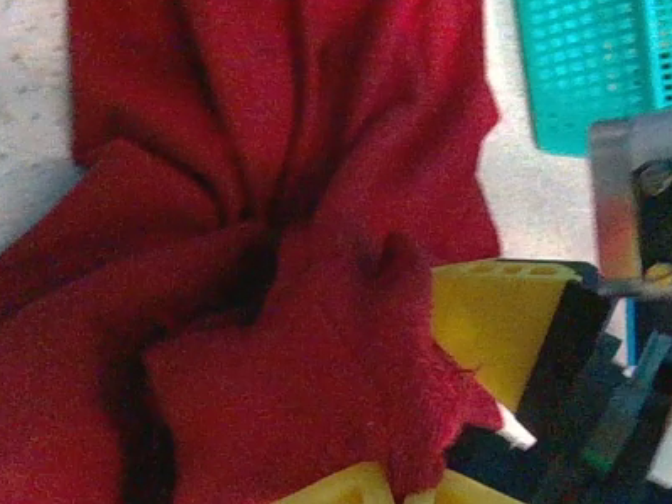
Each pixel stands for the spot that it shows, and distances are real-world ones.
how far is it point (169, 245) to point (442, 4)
0.220 metres.

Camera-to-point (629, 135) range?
0.128 metres.

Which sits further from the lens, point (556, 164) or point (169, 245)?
Point (556, 164).

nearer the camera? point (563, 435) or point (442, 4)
Point (563, 435).

